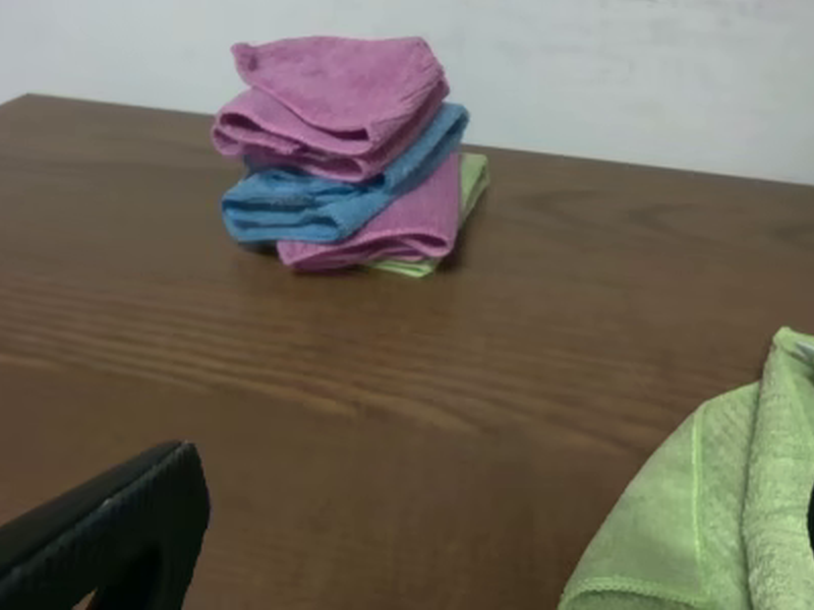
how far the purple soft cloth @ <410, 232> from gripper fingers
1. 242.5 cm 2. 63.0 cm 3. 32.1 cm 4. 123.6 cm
3
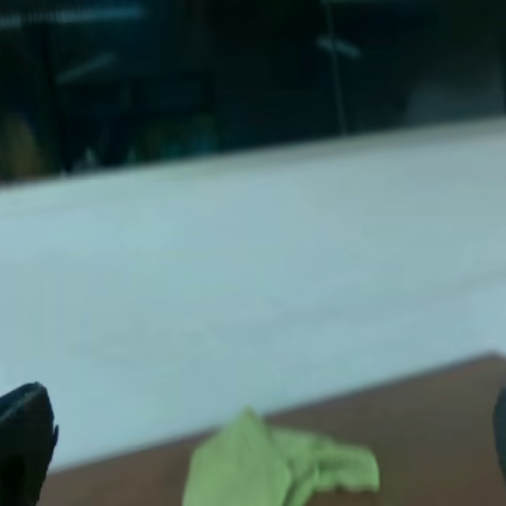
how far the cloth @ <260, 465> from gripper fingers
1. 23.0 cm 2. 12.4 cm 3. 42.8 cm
3
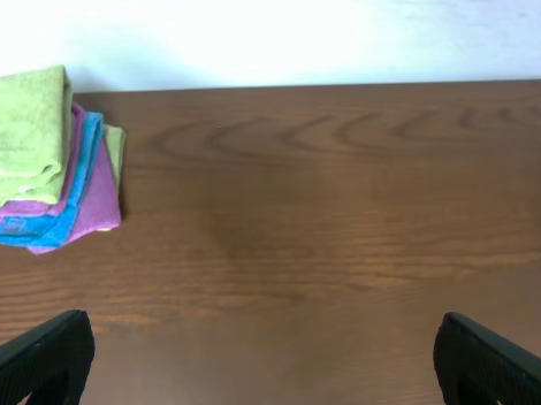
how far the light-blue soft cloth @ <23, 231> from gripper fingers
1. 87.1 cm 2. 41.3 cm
2
